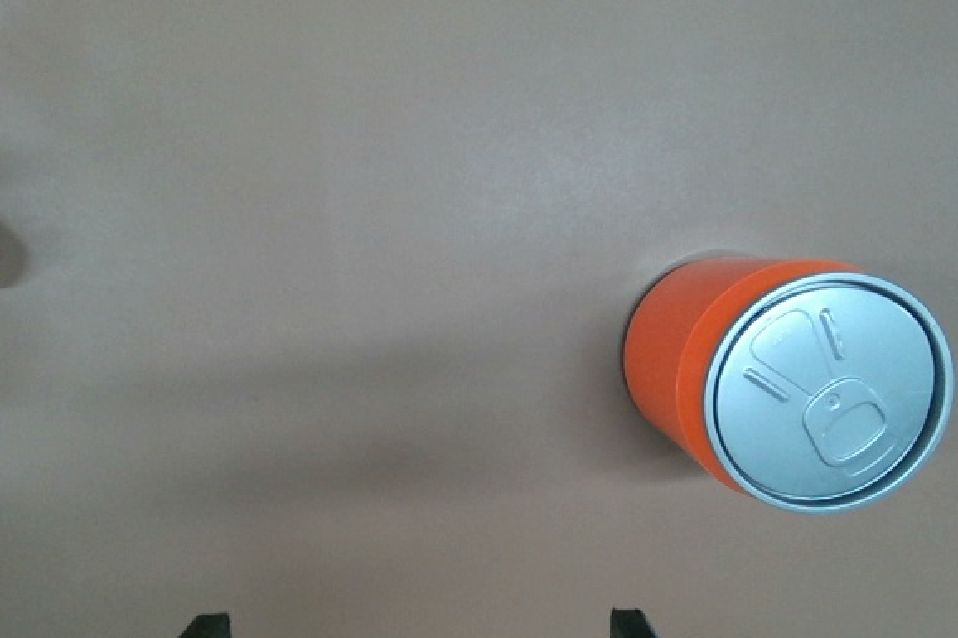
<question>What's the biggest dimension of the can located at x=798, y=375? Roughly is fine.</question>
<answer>Measured along its longest side, the can located at x=798, y=375 is about 25 cm.</answer>
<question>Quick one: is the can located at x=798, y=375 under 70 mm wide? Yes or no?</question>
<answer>no</answer>
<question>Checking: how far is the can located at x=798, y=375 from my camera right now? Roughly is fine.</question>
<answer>Relative to the camera, the can located at x=798, y=375 sits at a depth of 42 cm.</answer>
